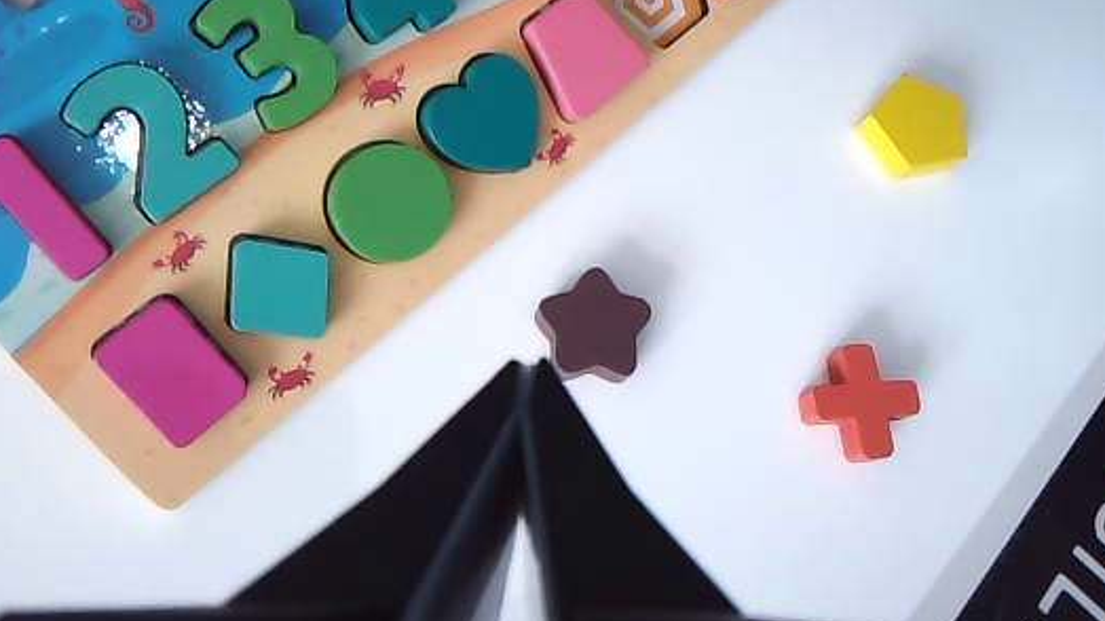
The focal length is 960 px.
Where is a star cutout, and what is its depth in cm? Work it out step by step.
Location: (592, 324)
Opposite edges: (571, 291), (628, 375)
Size in the image = √((628 - 571)² + (375 - 291)²) = 102 px
Actual size ≈ 2.9 cm
Depth = focal length · actual size / size in the image = 960 · 2.9 / 102 = 27.3 cm
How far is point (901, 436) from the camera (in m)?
0.292
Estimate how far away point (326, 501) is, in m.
0.250
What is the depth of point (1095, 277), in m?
0.326
